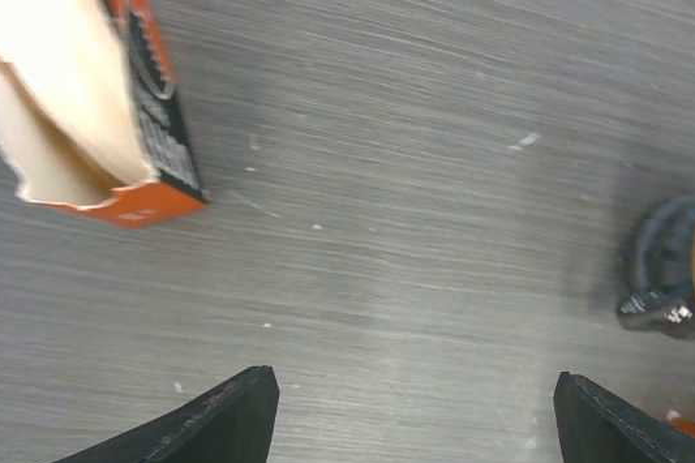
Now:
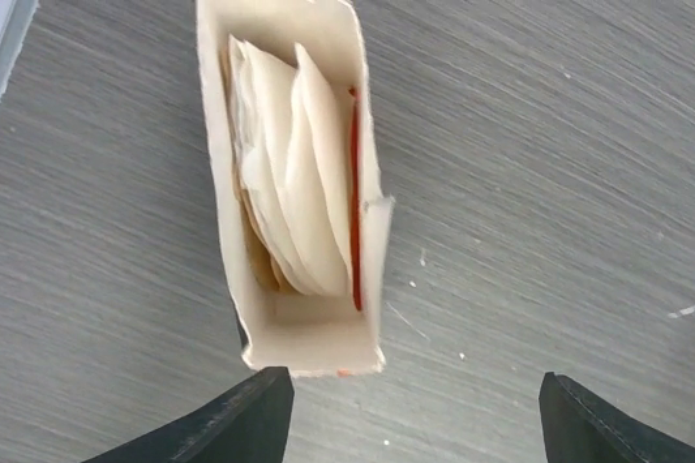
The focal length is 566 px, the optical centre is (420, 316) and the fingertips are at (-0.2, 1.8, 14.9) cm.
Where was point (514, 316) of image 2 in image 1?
[358, 179]
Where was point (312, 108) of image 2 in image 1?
out of view
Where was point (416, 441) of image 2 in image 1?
[295, 318]
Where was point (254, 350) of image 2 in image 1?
[33, 188]
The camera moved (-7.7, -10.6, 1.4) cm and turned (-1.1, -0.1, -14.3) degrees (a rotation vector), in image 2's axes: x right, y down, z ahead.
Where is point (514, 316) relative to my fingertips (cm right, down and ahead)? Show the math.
Match in image 1: (358, 179)
Lens distortion: small
Corrected for the turn = (358, 179) rotated by (1.1, 0.1, 14.3) degrees = (396, 157)
Disparity in y = 157 - 316 = -159 px
Pixels from centre = 157 - 316 = -159 px
Depth = (focal length × move down - pixels from centre × move ahead) / disparity = (566 × (-10.6) - (-159) × 1.4) / (-159) = (-5999.6 - (-222.6)) / (-159) = -5777 / (-159) = 36.3 cm
Right of the camera = (x - centre x) × depth / focal length = (514 - 420) × 36.3 / 566 = 6.0 cm
Down from the camera = (y - centre y) × depth / focal length = (316 - 316) × 36.3 / 566 = 0.0 cm
Offset = (right, down, depth) - fingertips = (6.0, 0.0, 36.3) - (-0.2, 1.8, 14.9) = (6.2, -1.8, 21.4) cm
If I closed now, would that point be between the fingertips? no
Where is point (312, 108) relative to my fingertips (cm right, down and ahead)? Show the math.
Match in image 1: out of view, so can't triangulate
Depth ≈ 20.9 cm
Right of the camera = (x - centre x) × depth / focal length = (312 - 420) × 20.9 / 566 = -4.0 cm
Down from the camera = (y - centre y) × depth / focal length = (108 - 316) × 20.9 / 566 = -7.7 cm
Offset = (right, down, depth) - fingertips = (-4.0, -7.7, 20.9) - (-0.2, 1.8, 14.9) = (-3.8, -9.5, 6.0) cm
If I closed now, would that point be between the fingertips? no
